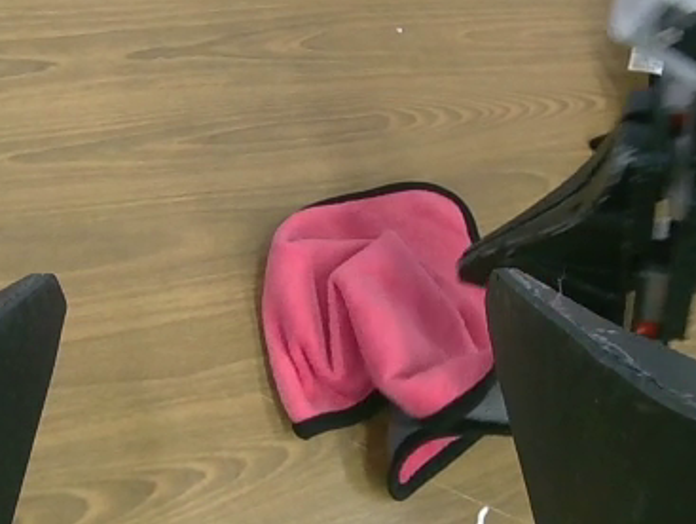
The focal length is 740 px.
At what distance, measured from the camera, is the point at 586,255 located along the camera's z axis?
1.071ft

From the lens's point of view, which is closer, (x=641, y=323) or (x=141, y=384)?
(x=641, y=323)

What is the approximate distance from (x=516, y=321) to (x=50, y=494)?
0.32 meters

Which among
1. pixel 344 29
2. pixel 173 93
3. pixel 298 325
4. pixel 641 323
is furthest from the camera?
pixel 344 29

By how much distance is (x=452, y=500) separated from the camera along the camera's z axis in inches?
18.01

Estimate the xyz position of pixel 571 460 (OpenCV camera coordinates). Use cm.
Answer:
(3.2, 2.9, 11.4)

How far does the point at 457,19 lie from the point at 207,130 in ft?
0.85

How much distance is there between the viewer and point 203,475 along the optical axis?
41.2cm

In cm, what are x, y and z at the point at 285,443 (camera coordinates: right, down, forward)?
(-3.7, 10.3, 43.5)

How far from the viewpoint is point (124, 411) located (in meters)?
0.41

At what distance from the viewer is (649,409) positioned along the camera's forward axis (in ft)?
0.30

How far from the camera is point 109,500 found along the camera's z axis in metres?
0.39

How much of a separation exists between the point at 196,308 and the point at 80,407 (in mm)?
88

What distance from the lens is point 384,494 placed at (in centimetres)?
44.4

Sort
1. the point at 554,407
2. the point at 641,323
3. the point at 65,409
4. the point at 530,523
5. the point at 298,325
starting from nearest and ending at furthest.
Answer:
the point at 554,407, the point at 641,323, the point at 65,409, the point at 298,325, the point at 530,523

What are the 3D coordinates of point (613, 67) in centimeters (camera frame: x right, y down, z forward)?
(23.8, -17.7, 67.3)

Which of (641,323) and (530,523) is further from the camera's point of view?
(530,523)

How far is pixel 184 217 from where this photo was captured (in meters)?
0.47

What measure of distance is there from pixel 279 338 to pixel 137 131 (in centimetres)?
17.1

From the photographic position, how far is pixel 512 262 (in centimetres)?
35.1

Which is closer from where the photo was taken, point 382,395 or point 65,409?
point 65,409

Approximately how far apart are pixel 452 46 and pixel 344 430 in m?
0.34

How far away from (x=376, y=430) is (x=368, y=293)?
0.286ft
